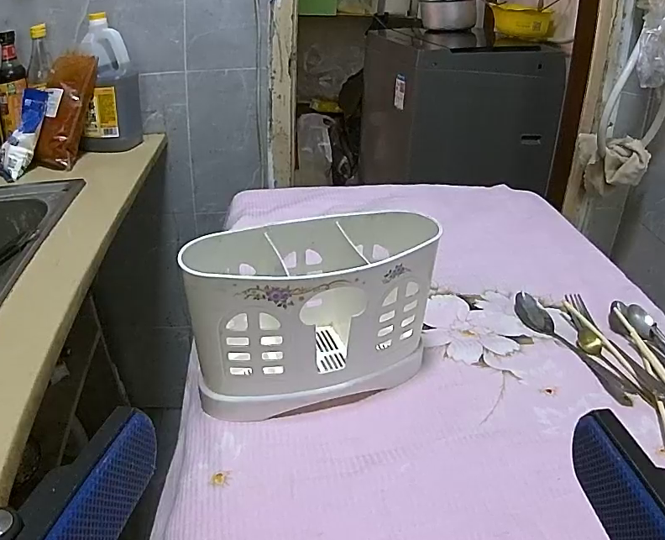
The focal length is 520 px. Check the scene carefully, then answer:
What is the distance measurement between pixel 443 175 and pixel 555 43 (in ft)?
1.88

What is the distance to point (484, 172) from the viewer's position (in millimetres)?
1496

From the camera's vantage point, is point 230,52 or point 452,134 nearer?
point 230,52

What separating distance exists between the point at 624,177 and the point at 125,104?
99.4 cm

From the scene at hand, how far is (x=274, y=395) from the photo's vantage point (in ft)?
1.22

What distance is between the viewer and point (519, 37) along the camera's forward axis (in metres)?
1.40

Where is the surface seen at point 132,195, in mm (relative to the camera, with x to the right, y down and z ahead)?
(-297, -109, 720)

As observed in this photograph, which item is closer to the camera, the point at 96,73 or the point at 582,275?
the point at 582,275

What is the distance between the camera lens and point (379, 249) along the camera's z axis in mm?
411

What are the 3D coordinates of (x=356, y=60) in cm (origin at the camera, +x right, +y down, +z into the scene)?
(9.3, -88.7, 206.2)

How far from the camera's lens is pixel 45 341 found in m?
0.43

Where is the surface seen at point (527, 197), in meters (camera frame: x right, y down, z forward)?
(0.302, -0.112, 0.758)

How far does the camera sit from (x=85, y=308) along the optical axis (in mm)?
978

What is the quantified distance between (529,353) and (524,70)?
1.18 metres

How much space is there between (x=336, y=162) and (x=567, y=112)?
3.421 ft

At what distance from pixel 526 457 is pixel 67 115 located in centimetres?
83.9

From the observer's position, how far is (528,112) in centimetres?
141.1

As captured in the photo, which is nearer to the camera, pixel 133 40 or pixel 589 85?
pixel 133 40

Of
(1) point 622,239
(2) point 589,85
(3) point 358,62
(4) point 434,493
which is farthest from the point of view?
(3) point 358,62

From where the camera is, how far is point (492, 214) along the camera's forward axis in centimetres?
69.0

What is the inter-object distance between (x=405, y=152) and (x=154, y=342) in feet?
2.83

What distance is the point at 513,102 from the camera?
138.7 centimetres

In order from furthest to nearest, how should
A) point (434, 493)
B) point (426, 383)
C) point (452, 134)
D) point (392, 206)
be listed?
point (452, 134) → point (392, 206) → point (426, 383) → point (434, 493)
